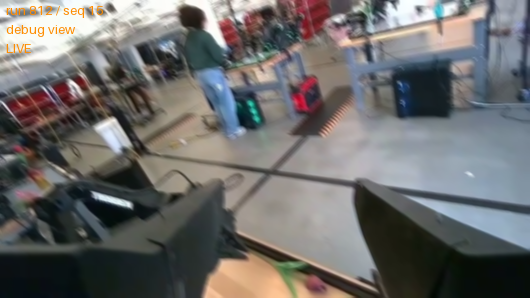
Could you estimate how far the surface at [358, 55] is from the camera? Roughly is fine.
About 3.1 metres.
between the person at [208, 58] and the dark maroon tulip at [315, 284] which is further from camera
The person.
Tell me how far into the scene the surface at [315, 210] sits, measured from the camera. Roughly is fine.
2.1 metres from the camera.
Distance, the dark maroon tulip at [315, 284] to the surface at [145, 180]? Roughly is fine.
Looks like 2.6 metres.
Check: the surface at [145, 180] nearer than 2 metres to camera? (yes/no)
no
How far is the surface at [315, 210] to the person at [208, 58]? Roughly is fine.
About 2.1 metres, straight-line.
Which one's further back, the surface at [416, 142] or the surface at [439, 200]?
the surface at [416, 142]
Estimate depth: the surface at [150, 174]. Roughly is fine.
Depth: 3.8 metres.
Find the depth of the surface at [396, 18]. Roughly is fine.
It's about 2.8 metres away.
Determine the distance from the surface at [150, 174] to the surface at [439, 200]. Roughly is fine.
roughly 3.4 metres
